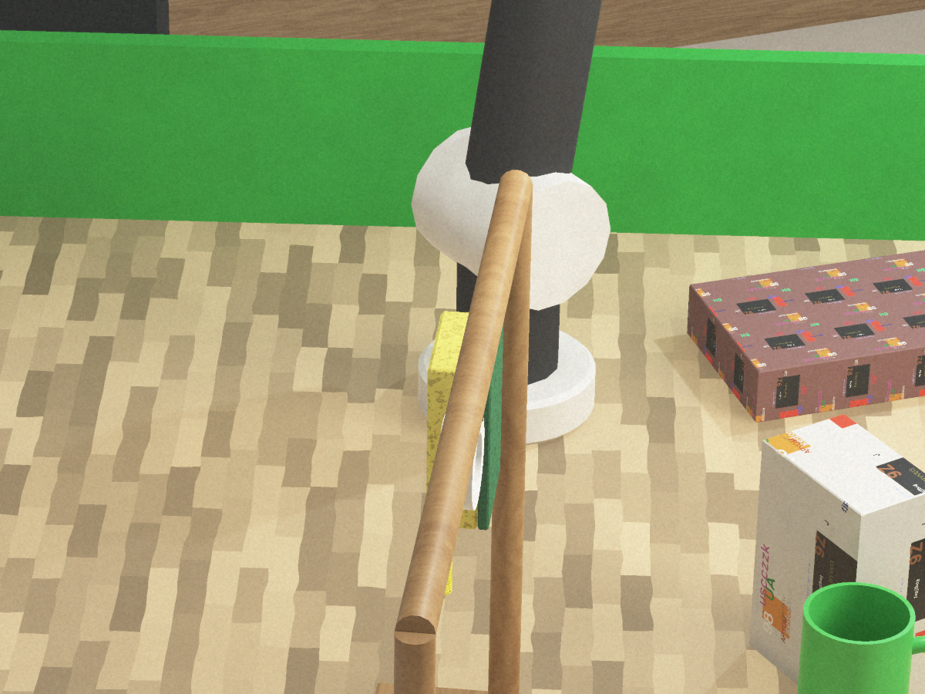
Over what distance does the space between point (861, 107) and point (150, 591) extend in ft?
2.357

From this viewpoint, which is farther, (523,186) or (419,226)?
(419,226)

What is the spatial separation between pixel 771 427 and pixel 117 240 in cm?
55.0

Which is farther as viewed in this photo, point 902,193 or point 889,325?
point 902,193

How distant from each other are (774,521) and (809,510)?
0.043m

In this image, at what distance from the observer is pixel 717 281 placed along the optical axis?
2.672 m

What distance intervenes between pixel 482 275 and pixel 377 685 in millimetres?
399

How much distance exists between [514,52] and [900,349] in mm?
369

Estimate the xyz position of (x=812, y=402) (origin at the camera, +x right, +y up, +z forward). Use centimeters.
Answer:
(24.6, -3.9, 258.6)

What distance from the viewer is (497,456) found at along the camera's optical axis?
2.069 m

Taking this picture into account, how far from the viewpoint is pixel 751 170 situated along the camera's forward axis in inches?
110.07

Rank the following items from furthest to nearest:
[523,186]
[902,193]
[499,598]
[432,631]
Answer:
[902,193], [499,598], [523,186], [432,631]

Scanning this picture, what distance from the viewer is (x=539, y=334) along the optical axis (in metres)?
2.537

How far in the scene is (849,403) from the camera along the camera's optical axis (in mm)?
2597

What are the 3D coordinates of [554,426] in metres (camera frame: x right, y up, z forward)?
(0.064, -0.055, 2.545)

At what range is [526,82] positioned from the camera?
244.6 cm

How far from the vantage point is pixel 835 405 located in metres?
2.593

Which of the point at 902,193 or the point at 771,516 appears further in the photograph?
the point at 902,193

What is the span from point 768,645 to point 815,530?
0.114 m

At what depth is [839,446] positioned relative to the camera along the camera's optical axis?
2256mm

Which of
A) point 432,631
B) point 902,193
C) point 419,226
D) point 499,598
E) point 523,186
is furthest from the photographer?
point 902,193

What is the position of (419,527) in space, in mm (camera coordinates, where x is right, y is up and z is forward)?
(-20, -86, 1755)

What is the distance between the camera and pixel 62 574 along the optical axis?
239.8cm
